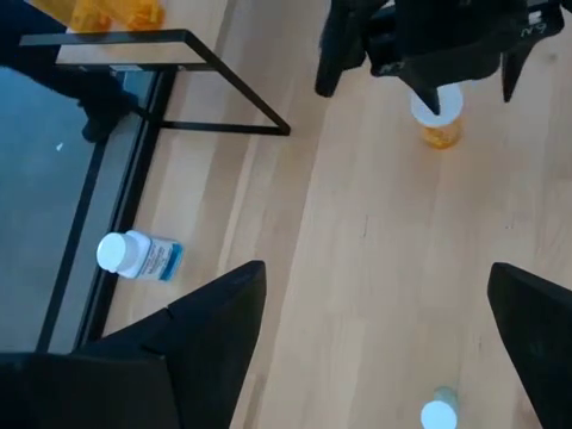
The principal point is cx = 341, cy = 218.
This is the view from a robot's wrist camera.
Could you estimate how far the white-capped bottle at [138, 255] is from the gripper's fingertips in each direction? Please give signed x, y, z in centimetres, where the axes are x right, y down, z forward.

(-23.0, 2.2, 30.6)

